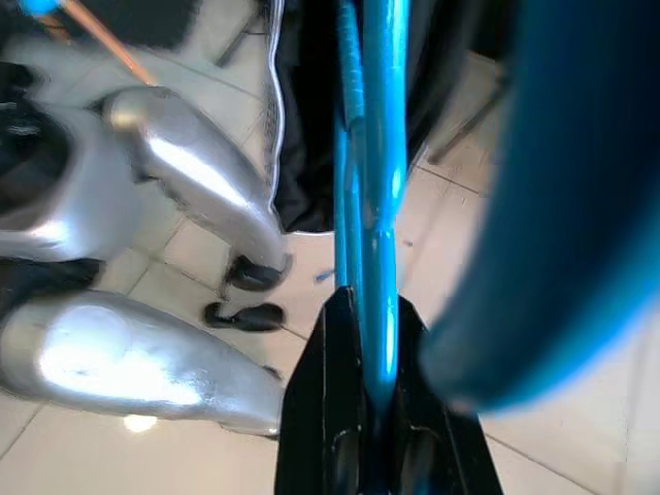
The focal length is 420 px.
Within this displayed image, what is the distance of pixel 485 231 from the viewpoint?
0.067m

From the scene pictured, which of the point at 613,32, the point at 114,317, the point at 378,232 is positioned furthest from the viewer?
the point at 114,317

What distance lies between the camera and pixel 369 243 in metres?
0.072

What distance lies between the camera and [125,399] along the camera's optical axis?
31.1cm

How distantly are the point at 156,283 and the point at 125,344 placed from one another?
25.50 inches

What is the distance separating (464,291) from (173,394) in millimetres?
327

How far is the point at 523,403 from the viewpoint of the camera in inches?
2.41

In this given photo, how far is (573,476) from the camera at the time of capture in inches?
31.52

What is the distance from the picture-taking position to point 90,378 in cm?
29.2

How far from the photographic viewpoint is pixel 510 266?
60 millimetres

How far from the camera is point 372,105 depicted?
67mm

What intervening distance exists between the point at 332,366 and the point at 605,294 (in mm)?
43

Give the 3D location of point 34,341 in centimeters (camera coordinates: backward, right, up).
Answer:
(-27.6, -19.7, -6.9)

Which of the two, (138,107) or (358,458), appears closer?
(358,458)

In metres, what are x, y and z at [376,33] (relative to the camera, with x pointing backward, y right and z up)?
(-0.066, 0.007, 0.032)

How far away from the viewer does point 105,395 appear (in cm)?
30.2

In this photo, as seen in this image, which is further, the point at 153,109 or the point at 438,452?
the point at 153,109

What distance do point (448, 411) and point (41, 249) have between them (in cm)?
32.3

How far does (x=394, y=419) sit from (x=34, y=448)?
101.7 centimetres

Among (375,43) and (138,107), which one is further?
(138,107)

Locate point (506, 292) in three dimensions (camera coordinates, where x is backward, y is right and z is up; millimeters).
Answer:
(-61, 26, -8)

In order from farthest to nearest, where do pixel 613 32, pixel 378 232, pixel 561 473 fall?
pixel 561 473 → pixel 378 232 → pixel 613 32
